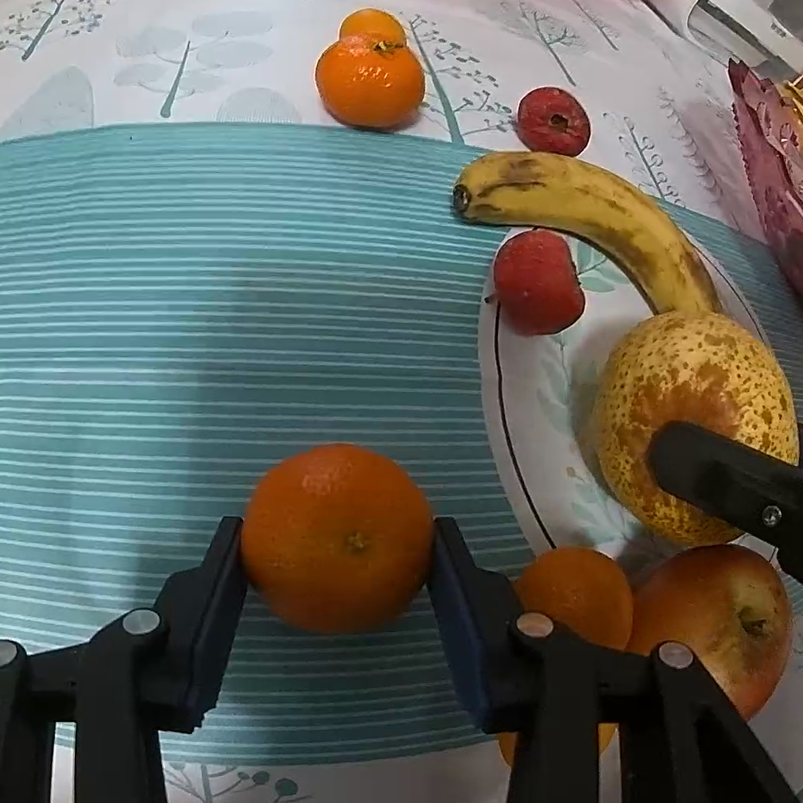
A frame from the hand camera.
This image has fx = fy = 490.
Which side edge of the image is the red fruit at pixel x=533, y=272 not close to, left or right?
Left
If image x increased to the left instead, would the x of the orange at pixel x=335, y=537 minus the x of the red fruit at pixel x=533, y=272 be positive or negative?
Positive
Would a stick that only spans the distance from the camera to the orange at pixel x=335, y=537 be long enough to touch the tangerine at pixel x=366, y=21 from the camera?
No
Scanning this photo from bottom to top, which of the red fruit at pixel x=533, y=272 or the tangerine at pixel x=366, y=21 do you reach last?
The tangerine
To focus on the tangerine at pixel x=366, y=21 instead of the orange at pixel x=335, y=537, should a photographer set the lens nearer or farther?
Farther
